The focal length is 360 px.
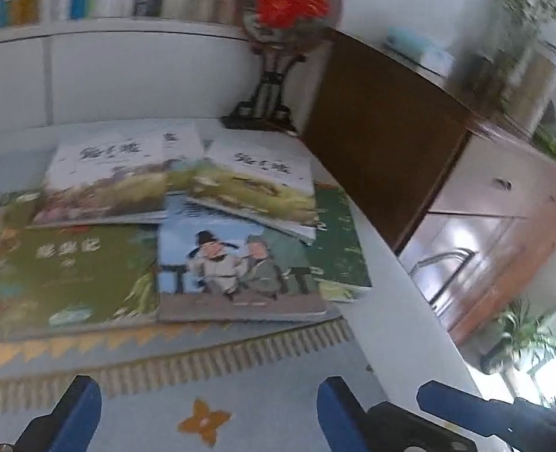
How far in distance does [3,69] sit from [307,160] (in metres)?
0.535

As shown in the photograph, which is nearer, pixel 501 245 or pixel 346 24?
pixel 346 24

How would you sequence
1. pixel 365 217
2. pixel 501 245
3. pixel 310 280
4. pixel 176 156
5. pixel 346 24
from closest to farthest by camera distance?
pixel 310 280, pixel 176 156, pixel 365 217, pixel 346 24, pixel 501 245

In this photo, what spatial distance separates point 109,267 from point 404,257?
0.462m

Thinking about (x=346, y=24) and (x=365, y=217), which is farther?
(x=346, y=24)

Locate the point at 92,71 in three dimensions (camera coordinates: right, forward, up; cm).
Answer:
(-29.1, 50.8, 27.4)

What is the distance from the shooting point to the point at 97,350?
0.872 feet

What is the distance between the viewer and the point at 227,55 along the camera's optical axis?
0.603 m

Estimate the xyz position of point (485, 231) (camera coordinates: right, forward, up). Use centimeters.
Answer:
(44.4, 67.6, 0.8)

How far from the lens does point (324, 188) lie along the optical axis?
0.567 m

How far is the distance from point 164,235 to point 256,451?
0.790 ft

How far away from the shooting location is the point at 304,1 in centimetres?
54.9

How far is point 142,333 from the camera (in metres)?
0.293

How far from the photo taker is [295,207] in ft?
1.517

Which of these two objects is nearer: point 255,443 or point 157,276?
point 255,443

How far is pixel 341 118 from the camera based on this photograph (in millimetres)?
668

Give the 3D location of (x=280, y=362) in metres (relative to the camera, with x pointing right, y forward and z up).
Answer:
(0.005, 0.317, -0.125)

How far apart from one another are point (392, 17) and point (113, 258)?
28.85 inches

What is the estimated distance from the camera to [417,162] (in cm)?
51.5

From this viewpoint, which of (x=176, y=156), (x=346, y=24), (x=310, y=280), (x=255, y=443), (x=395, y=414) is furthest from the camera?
(x=346, y=24)

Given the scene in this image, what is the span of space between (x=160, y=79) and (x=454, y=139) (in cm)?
48.0

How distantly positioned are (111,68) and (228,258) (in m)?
0.404

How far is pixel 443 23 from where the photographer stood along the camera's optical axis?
618 millimetres
